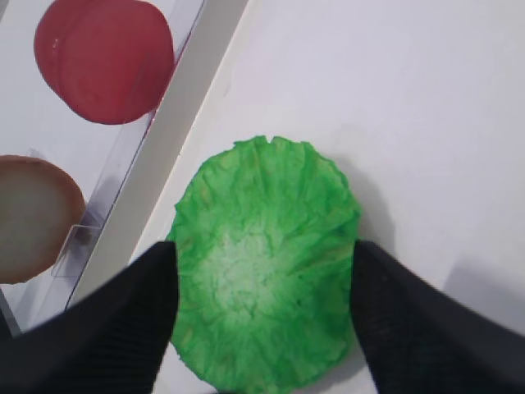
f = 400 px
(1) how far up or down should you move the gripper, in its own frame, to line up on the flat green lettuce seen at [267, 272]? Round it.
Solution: down 4 cm
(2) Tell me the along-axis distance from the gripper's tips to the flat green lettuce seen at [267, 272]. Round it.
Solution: about 5 cm
